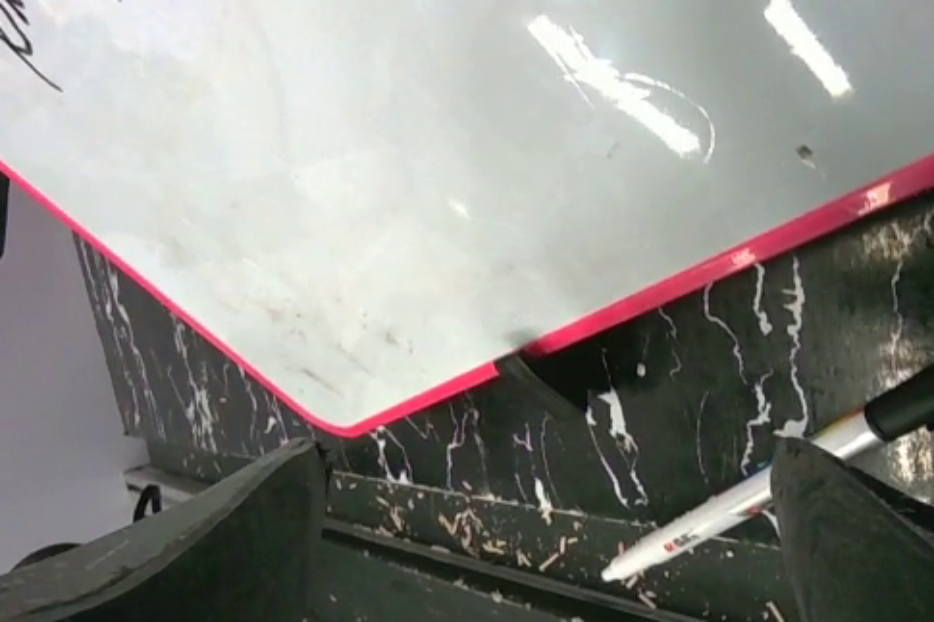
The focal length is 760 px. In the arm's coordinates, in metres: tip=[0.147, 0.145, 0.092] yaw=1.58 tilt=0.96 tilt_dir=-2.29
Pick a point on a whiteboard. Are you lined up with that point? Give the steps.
Whiteboard: pixel (388, 133)
Spot straight below the gripper: (783, 374)
Gap right in the picture ≈ -0.074 m
Gap up in the picture ≈ 0.063 m
Picture right, in the arm's axes = (cos(yaw), sin(yaw)) = (cos(1.58), sin(1.58)) = (-0.009, 1.000)
Picture up, in the arm's axes = (-sin(yaw), cos(yaw)) = (-1.000, -0.009)
Move = gap right · picture right + gap up · picture up = -0.074 · (-0.009, 1.000) + 0.063 · (-1.000, -0.009) = (-0.062, -0.075) m
New position = tip + move = (0.147, 0.145) + (-0.062, -0.075) = (0.085, 0.070) m
Length of the move = √((-0.062)² + (-0.075)²) = 0.097 m
Lined up (within 0.02 m)? 0.097 ≥ 0.02, so no
